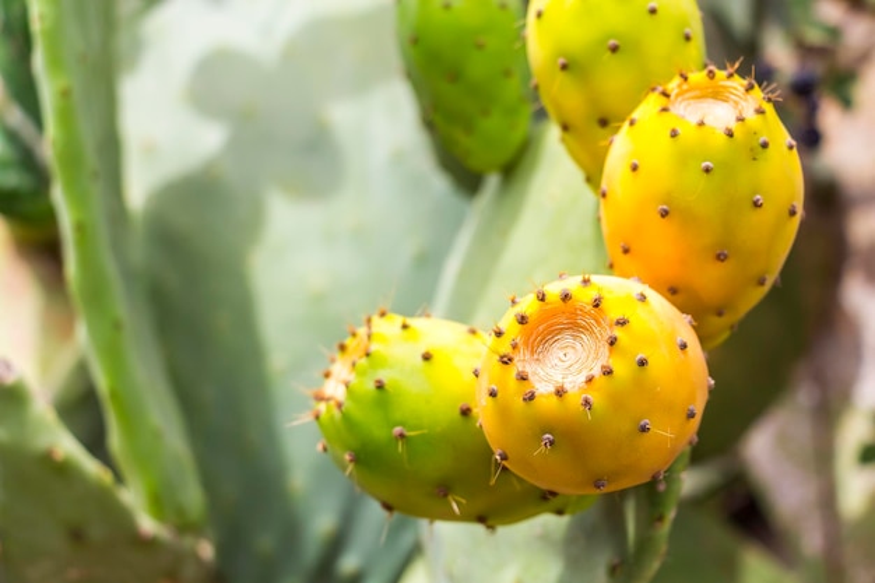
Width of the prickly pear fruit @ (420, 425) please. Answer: 4.3 centimetres
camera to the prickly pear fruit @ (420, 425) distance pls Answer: 35.9 centimetres
